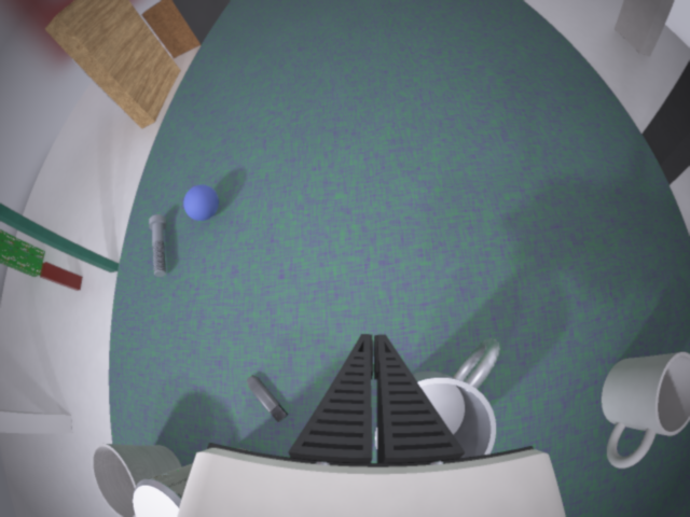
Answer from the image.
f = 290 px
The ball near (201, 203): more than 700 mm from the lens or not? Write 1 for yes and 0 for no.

0

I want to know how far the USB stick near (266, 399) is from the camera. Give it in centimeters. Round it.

24 cm

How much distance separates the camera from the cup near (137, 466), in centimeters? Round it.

18 cm

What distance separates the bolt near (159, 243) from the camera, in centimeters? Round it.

32 cm

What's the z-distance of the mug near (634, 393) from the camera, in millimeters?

132 mm

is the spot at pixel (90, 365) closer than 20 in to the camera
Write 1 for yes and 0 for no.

0

